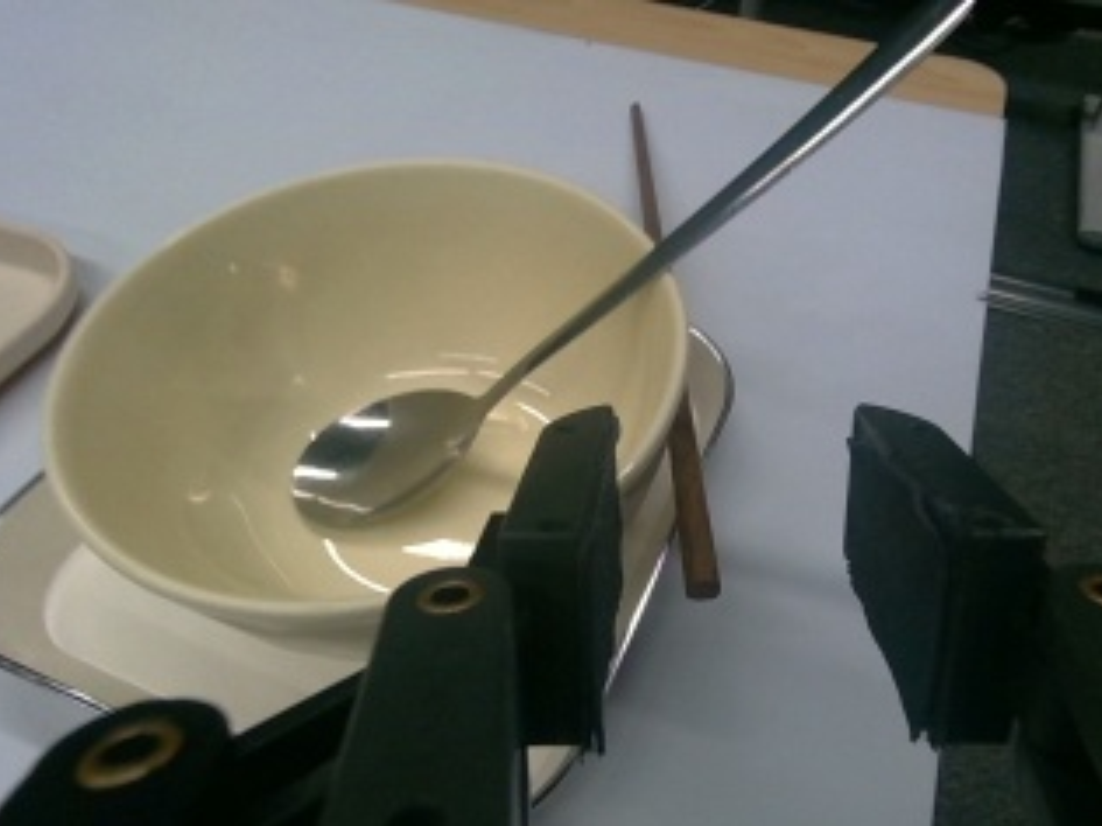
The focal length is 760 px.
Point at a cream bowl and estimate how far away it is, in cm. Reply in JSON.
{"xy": [376, 281], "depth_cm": 19.7}
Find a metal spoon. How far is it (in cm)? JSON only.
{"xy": [376, 460], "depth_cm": 18.8}
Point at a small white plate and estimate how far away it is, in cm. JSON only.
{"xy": [57, 621], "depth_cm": 18.1}
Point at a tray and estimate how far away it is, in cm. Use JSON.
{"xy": [1, 288], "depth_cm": 24.9}
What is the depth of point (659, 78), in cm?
35.6
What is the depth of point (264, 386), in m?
0.187
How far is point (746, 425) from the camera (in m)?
0.228
